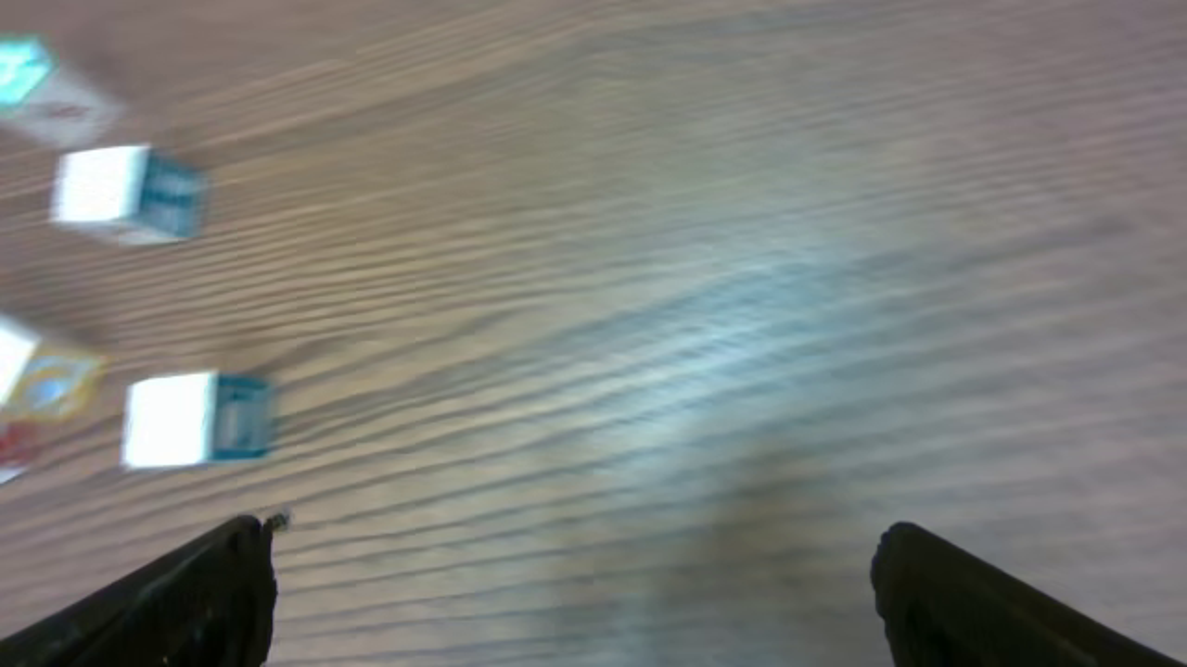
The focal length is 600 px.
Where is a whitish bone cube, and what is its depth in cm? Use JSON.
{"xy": [199, 414], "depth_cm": 20.1}
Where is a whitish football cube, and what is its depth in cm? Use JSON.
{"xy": [56, 108], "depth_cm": 25.2}
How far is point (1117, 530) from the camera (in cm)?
16.1
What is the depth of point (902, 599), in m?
0.087
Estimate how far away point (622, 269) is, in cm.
20.8
